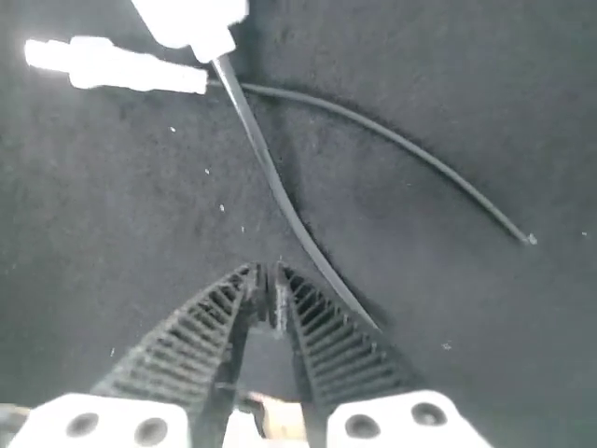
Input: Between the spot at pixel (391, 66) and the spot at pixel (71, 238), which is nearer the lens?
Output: The spot at pixel (391, 66).
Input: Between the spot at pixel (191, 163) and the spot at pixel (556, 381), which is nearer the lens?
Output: The spot at pixel (191, 163).
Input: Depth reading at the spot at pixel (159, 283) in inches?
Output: It's 7.0 inches away.
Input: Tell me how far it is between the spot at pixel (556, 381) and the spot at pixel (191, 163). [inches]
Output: 7.3 inches
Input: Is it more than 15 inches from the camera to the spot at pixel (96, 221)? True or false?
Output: False
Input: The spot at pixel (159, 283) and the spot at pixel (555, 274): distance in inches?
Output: Around 6.4 inches.
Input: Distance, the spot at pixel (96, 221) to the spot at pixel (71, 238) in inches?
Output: It's about 0.5 inches.
